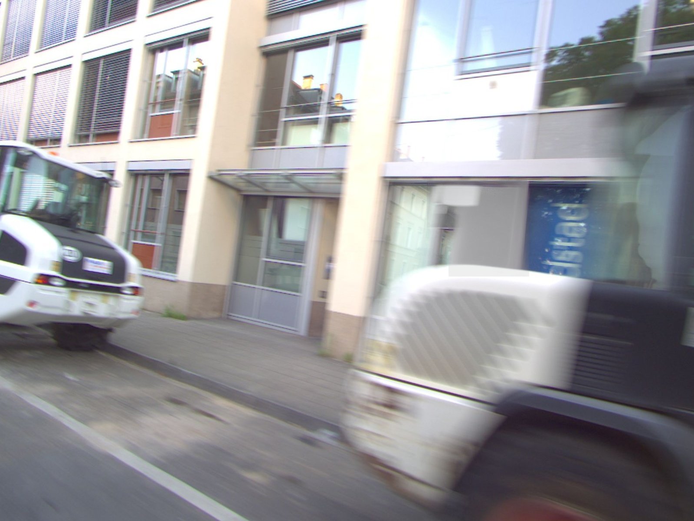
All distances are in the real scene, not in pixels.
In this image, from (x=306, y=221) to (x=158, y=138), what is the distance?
4306 mm

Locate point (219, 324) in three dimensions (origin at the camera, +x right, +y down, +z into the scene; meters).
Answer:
(-2.81, 1.36, 9.40)

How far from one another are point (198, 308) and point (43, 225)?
4.65 metres

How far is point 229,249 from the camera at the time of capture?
1028 centimetres

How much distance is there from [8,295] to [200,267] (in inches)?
198

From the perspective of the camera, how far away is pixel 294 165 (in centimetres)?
978

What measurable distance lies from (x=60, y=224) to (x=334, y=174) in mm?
4443

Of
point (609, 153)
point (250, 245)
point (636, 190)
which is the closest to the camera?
point (636, 190)

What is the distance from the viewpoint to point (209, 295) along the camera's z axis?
9.90 meters

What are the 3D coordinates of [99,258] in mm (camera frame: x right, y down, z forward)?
(-3008, -18, 5204)

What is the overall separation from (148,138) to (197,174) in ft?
8.19

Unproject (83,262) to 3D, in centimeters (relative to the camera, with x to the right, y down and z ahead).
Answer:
(-310, 3, 505)

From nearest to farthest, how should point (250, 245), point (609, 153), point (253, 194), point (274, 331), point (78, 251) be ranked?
point (609, 153) < point (78, 251) < point (274, 331) < point (253, 194) < point (250, 245)

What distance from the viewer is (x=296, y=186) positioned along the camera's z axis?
9.13m

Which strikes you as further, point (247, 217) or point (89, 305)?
point (247, 217)

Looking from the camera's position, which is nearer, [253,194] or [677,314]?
[677,314]

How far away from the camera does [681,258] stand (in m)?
1.72

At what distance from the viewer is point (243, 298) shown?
10.2 metres

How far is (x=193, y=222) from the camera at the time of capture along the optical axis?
31.5 ft

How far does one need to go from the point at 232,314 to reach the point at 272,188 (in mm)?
3051

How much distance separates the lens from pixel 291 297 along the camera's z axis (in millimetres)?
9464

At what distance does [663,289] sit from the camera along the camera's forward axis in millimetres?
1742

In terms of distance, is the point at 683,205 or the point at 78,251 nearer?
the point at 683,205
